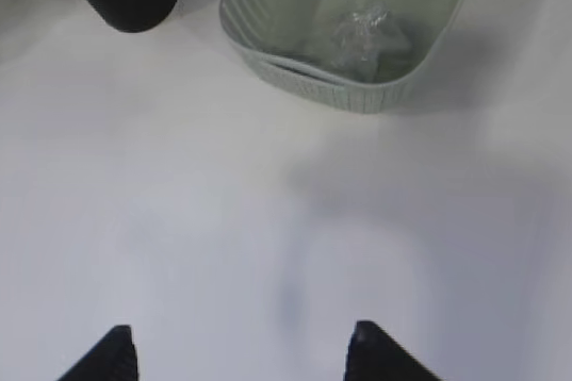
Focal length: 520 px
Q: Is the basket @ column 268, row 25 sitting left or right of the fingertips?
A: Right
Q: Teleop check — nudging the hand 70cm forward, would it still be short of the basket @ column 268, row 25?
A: No
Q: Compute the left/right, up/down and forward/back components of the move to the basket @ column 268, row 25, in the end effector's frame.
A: Right by 3.2cm, up by 4.7cm and forward by 36.6cm
